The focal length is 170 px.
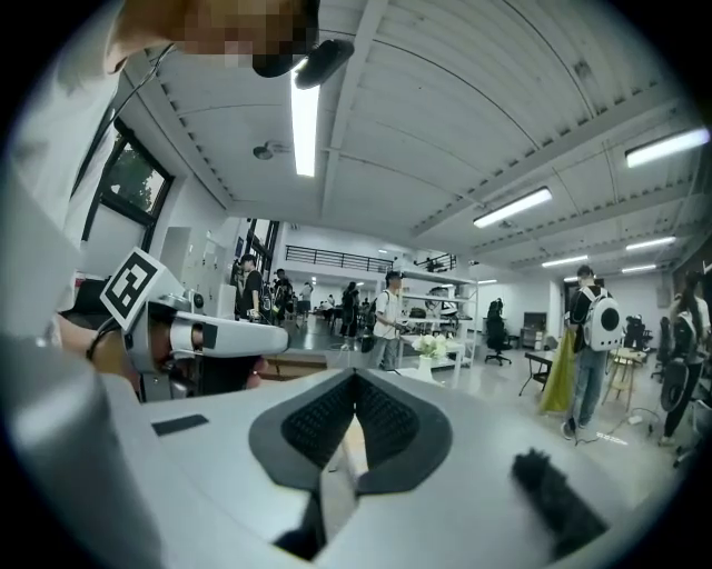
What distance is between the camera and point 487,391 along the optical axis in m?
1.976

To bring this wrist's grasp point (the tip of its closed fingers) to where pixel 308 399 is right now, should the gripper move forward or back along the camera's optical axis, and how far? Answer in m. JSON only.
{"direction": "back", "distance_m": 0.043}

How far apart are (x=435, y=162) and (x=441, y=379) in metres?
3.315

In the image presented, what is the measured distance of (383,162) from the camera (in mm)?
1756

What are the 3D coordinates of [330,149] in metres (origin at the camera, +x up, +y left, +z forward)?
(1.356, 0.280, 1.391)

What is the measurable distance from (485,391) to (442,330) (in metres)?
1.367

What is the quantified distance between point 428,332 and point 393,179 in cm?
258.8

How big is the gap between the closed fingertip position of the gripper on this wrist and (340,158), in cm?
227.7

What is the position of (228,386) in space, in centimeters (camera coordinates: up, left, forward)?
(-9.0, 11.6, 11.3)

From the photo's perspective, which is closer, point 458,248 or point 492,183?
point 492,183

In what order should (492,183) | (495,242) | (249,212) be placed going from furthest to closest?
1. (495,242)
2. (249,212)
3. (492,183)

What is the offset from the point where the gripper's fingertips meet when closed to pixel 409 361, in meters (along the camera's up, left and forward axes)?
(-1.441, -0.998, 2.912)

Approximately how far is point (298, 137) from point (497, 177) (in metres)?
2.275

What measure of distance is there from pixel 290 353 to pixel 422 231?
333.7cm

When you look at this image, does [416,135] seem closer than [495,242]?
Yes

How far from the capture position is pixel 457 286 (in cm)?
362.1

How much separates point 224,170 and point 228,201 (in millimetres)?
793

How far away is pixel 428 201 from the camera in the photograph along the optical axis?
2.416 meters

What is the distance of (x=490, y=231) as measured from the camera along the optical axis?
2.882m

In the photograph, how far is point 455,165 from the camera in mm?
1577

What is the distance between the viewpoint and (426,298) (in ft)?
9.469

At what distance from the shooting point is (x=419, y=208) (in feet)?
8.682

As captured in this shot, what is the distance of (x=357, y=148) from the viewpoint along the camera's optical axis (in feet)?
5.144

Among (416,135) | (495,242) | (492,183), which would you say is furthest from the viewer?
(495,242)

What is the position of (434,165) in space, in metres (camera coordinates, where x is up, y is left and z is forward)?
(1.449, -0.907, 1.662)

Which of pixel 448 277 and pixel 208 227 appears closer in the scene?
pixel 208 227

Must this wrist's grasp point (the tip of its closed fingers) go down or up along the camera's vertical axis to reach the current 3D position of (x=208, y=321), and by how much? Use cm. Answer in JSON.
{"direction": "up", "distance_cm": 2.6}
